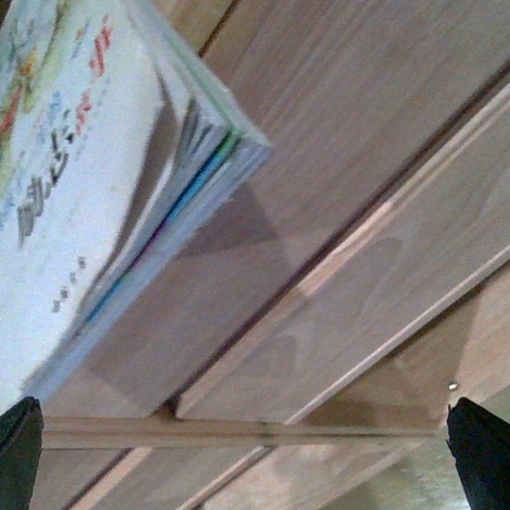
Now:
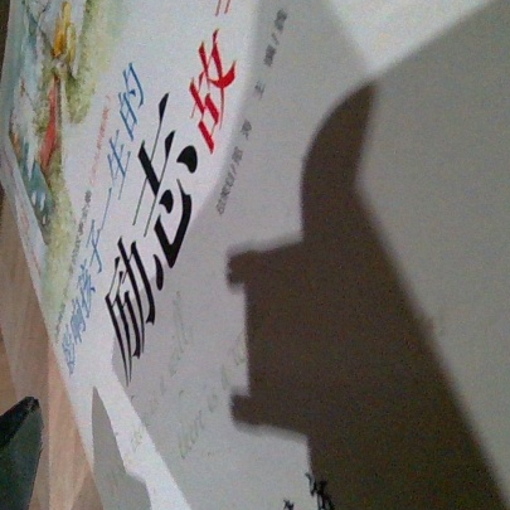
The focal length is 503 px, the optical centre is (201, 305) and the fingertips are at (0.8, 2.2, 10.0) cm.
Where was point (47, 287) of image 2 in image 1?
out of view
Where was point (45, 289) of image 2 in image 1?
out of view
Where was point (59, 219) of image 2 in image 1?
[2, 167]
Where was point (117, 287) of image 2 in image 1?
[25, 201]
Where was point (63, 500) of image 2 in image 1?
out of view
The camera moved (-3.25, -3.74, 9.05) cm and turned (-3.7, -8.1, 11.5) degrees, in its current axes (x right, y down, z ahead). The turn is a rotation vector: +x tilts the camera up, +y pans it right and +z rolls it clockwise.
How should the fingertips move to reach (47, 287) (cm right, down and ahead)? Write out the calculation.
Match in image 1: out of view, so can't triangulate
Depth ≈ 18.2 cm
Right of the camera = (x - centre x) * depth / focal length = (47 - 201) * 18.2 / 503 = -5.6 cm
Down from the camera = (y - centre y) * depth / focal length = (287 - 305) * 18.2 / 503 = -0.7 cm
Offset = (right, down, depth) - fingertips = (-5.6, -0.7, 18.2) - (0.8, 2.2, 10.0) = (-6.4, -2.9, 8.2) cm
Between the fingers? no
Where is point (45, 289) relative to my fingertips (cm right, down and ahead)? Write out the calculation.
Match in image 1: out of view, so can't triangulate
Depth ≈ 18.4 cm
Right of the camera = (x - centre x) * depth / focal length = (45 - 201) * 18.4 / 503 = -5.7 cm
Down from the camera = (y - centre y) * depth / focal length = (289 - 305) * 18.4 / 503 = -0.6 cm
Offset = (right, down, depth) - fingertips = (-5.7, -0.6, 18.4) - (0.8, 2.2, 10.0) = (-6.5, -2.8, 8.4) cm
Between the fingers? no
